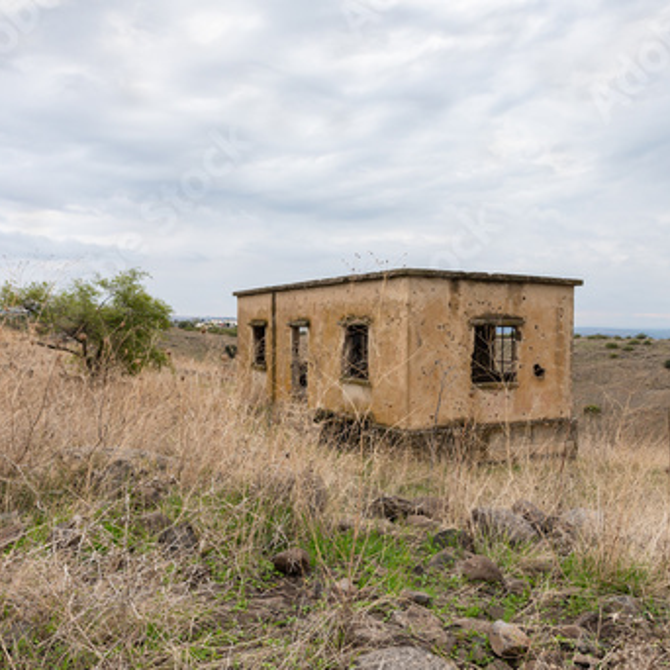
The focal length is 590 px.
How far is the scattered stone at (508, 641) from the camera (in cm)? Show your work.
Endpoints: (487, 640), (530, 640)
Real span ≈ 18.0 cm
Apparent span = 530 - 487 = 43 px
Depth = focal length * real span / apparent span = 590 * 18.0 / 43 = 247.0 cm
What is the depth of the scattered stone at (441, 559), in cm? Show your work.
Endpoints: (429, 568), (456, 551)
Real span ≈ 18.5 cm
Apparent span = sqrt((456 - 429)^2 + (568 - 551)^2) = 32 px
Depth = focal length * real span / apparent span = 590 * 18.5 / 32 = 341.1 cm
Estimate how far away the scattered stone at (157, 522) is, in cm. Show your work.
Endpoints: (139, 521), (172, 521)
Real span ≈ 18.2 cm
Apparent span = 172 - 139 = 33 px
Depth = focal length * real span / apparent span = 590 * 18.2 / 33 = 325.4 cm
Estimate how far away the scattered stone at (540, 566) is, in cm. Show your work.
Endpoints: (519, 565), (556, 564)
Real span ≈ 21.5 cm
Apparent span = sqrt((556 - 519)^2 + (565 - 564)^2) = 37 px
Depth = focal length * real span / apparent span = 590 * 21.5 / 37 = 342.8 cm
